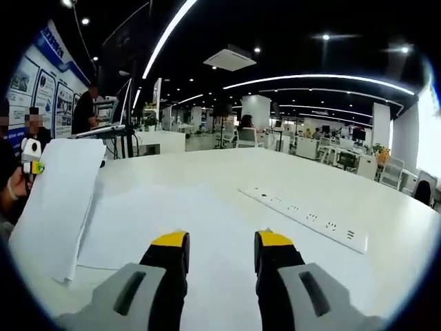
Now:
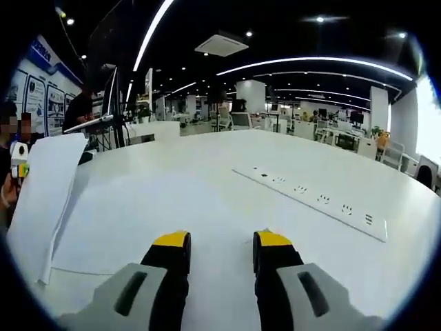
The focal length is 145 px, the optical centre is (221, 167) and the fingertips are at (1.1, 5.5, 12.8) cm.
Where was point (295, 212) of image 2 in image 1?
[287, 226]
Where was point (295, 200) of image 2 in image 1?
[287, 217]
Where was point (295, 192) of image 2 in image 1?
[289, 210]
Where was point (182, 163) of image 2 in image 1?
[193, 179]
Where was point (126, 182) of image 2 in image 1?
[138, 193]
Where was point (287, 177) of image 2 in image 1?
[284, 197]
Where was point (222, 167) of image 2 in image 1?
[227, 186]
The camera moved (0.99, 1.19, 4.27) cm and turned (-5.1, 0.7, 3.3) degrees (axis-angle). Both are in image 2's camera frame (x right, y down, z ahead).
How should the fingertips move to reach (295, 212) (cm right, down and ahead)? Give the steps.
Same point in image 1: (287, 226)
Lens distortion: too large to triangulate
Depth by eye ≈ 15.6 cm
Right of the camera ≈ 9.2 cm
Down from the camera ≈ 5.6 cm
Offset = (right, down, depth) − fingertips = (9.2, 5.6, 15.6) − (1.1, 5.5, 12.8) = (8.1, 0.1, 2.8) cm
Between the fingers? no
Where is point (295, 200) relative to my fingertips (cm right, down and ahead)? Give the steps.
Same point in image 1: (287, 217)
Lens distortion: too large to triangulate
Depth by eye ≈ 18.2 cm
Right of the camera ≈ 10.4 cm
Down from the camera ≈ 4.6 cm
Offset = (right, down, depth) − fingertips = (10.4, 4.6, 18.2) − (1.1, 5.5, 12.8) = (9.3, -0.9, 5.4) cm
Between the fingers? no
